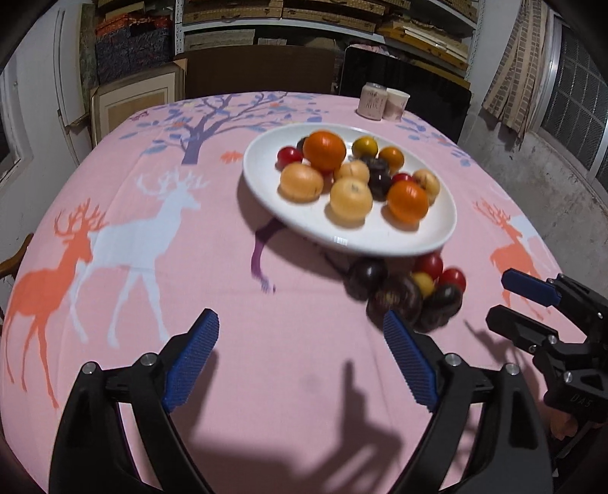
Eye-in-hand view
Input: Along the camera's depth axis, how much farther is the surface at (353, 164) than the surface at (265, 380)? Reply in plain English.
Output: The depth of the surface at (353, 164) exceeds that of the surface at (265, 380) by 9.6 centimetres.
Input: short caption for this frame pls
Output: Gripper over fruit on a table
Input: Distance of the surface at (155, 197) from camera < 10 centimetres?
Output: No.
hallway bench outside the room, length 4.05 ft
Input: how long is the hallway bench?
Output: The hallway bench is 4.05 ft long.
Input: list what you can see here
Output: A white plate, orange, yellow, red and dark round fruit-like items, two small cups or jars, a pink deer-print tablecloth, black gripper parts with blue pads, shelves and a curtain.
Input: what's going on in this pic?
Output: Black gripper jaws with blue pads reach over a table with a pink deer-print cloth, where a white plate holds round fruit-like items and a few more sit beside it.
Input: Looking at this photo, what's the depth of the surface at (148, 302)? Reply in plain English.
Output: The depth of the surface at (148, 302) is 15.2 centimetres.
